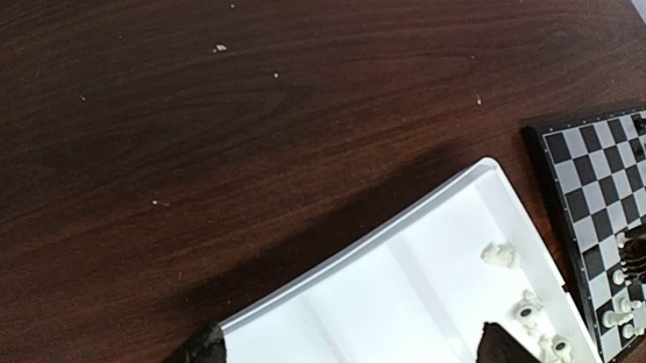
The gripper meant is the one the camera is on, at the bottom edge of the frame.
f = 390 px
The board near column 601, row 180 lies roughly 15.6 inches from the fingertips.
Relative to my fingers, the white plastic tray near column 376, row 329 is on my right.
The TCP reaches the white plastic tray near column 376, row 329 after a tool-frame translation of 0.7 inches right, 6.1 inches down and 5.1 inches forward.
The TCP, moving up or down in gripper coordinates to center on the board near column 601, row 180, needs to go 4.2 inches down.
